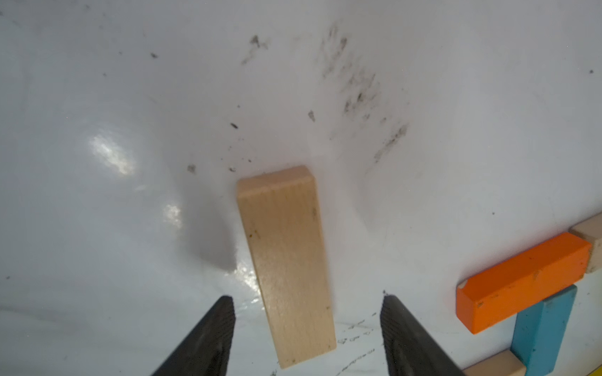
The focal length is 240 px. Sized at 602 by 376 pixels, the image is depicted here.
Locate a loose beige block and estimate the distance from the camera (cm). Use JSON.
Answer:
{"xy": [285, 263], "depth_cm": 10.0}

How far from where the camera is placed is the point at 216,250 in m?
0.104

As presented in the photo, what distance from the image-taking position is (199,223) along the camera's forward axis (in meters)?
0.098

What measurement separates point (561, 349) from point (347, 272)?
0.255 metres

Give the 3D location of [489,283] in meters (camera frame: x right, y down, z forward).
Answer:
(0.114, 0.054, 0.142)

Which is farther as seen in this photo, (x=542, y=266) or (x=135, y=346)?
(x=542, y=266)

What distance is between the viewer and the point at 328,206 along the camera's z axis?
10.8cm

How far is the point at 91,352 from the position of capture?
0.355 feet

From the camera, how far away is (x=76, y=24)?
0.222ft

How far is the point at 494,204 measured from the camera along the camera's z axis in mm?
130

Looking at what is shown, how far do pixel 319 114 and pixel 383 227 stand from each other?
0.063 meters

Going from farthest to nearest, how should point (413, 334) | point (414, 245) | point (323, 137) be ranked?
point (414, 245) → point (323, 137) → point (413, 334)

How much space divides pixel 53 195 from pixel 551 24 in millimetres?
208

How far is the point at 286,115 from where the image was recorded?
0.293 ft

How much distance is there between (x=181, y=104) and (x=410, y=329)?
0.332 feet

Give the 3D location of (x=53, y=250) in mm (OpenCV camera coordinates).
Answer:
(-88, 21, 89)

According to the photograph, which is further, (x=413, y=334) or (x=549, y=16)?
(x=549, y=16)

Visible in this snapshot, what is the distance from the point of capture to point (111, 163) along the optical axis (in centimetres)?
8.3
